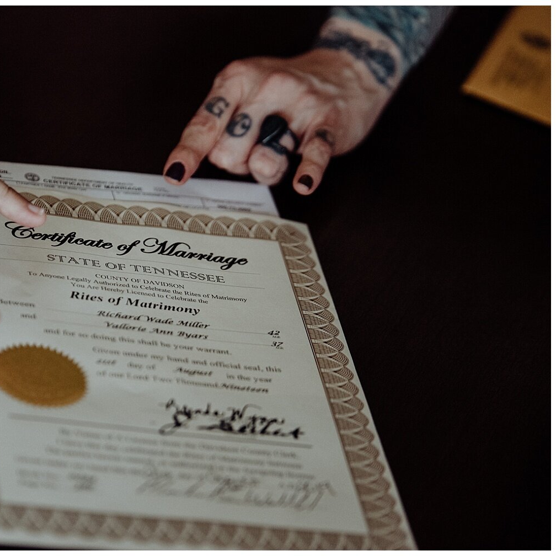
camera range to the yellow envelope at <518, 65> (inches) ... 32
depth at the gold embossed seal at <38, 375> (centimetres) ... 47
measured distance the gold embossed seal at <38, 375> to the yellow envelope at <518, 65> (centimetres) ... 54
